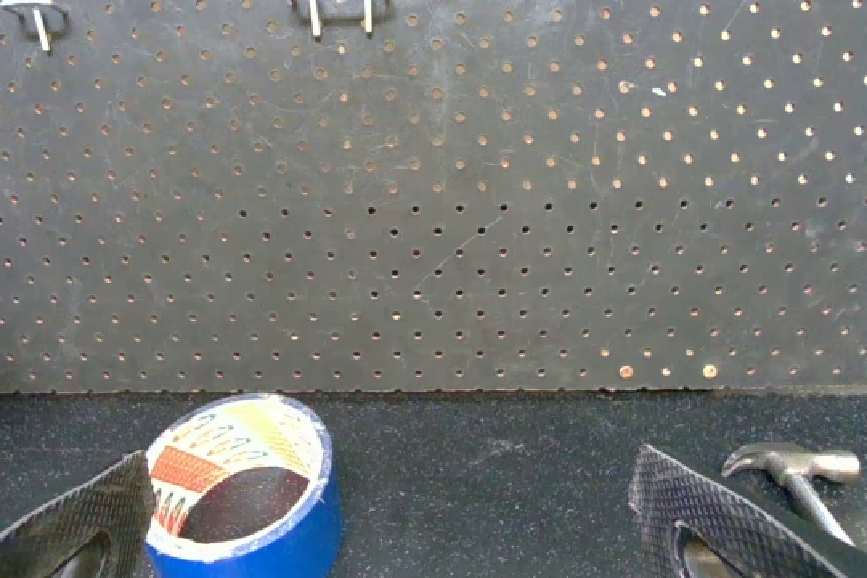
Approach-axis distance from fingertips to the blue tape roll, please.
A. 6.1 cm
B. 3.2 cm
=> A
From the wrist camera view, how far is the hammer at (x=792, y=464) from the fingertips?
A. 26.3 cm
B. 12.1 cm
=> A
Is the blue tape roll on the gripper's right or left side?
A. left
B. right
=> A
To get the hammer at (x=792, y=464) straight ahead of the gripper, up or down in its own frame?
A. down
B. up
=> A
